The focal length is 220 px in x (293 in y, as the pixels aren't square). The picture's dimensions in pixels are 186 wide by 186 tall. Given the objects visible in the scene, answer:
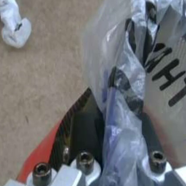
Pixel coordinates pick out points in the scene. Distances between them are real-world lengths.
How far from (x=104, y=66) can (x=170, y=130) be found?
123 millimetres

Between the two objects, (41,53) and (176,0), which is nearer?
(176,0)

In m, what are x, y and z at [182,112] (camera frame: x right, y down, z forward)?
(0.088, 0.015, 0.214)

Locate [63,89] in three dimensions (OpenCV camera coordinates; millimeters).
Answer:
(-73, -7, 549)

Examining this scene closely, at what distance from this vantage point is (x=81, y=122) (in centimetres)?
11.6

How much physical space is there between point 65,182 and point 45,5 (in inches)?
24.99

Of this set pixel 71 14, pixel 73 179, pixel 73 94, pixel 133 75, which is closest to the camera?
pixel 73 179

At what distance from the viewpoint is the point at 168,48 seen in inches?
7.09

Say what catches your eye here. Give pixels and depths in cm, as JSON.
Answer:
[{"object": "blue-tipped tissue", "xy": [10, 21], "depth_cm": 52.6}]

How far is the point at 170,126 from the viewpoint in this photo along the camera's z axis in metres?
0.217

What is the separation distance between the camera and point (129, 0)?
0.131 metres

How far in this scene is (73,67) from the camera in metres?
0.593

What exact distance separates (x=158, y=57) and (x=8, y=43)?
0.441 meters

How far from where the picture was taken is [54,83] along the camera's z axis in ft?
1.789

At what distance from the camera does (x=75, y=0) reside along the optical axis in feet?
2.370

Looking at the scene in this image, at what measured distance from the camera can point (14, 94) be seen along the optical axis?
49.3cm

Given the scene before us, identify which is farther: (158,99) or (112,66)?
(158,99)

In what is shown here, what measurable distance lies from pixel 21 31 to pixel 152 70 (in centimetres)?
42.0
